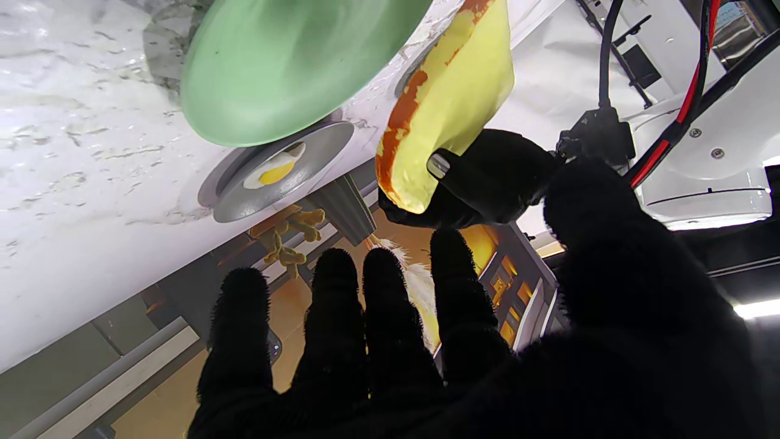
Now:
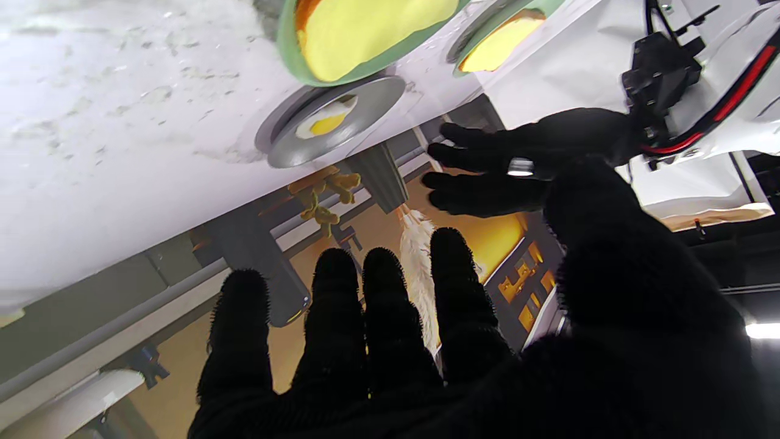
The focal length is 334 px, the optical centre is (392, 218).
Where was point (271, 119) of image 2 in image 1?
[212, 178]
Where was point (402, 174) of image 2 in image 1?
[367, 204]
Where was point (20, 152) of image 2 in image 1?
out of view
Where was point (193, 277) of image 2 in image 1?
[149, 342]
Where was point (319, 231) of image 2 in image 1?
[285, 273]
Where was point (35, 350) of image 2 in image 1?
out of view
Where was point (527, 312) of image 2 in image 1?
[507, 327]
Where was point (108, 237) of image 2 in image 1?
[42, 318]
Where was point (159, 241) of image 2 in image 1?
[108, 308]
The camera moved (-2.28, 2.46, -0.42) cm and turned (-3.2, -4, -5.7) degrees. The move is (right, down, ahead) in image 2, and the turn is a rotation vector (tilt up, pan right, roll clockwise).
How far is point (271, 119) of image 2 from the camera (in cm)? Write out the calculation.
Match in image 1: (212, 178)
Lens distortion: small
Without the rotation = (212, 178) rotated by (3.2, 4, 5.7) degrees = (245, 144)
Shift in x = 245 − 271 = -26 px
Pixels from centre = 245 − 392 = -147 px
Depth = (focal length × move right − pixels from centre × move ahead) ÷ shift = (334 × (-2.28) − (-147) × (-0.42)) ÷ (-26) = (-761.52 − 61.74) ÷ (-26) = -823.26 ÷ (-26) = 31.7 cm
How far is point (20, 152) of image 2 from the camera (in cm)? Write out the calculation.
Match in image 1: out of view, so can't triangulate
Depth ≈ 17.0 cm
